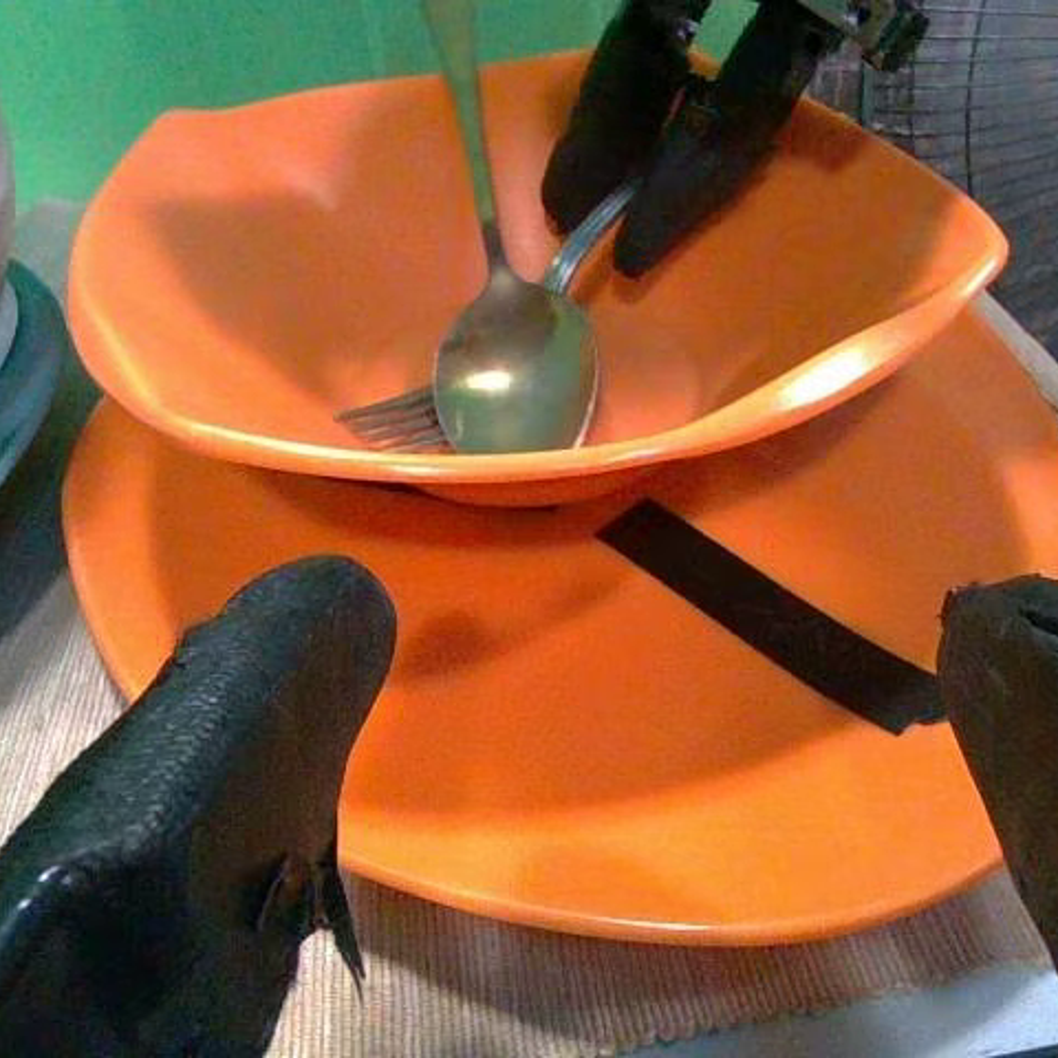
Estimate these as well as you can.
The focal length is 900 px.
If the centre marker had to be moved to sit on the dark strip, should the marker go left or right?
right
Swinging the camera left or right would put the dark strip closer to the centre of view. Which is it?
right
